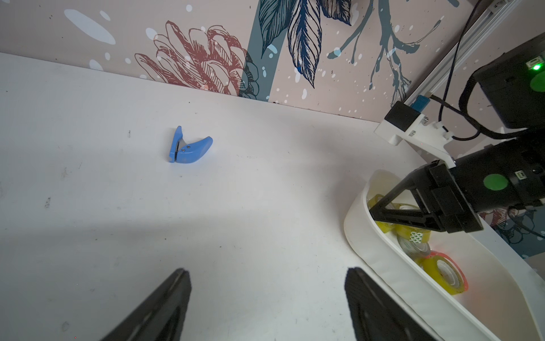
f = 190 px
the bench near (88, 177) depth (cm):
21.6
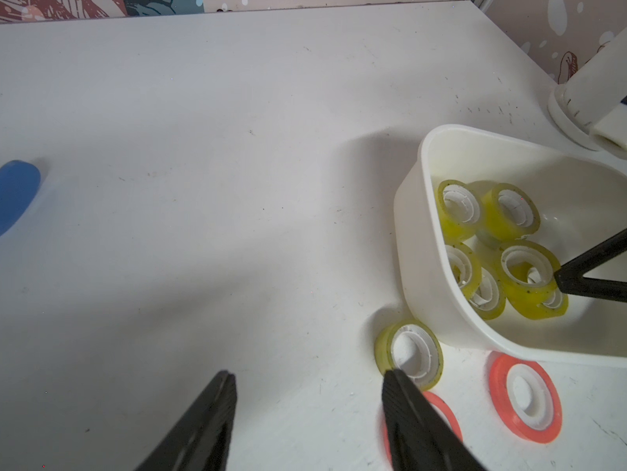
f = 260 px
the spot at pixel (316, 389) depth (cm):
17.2
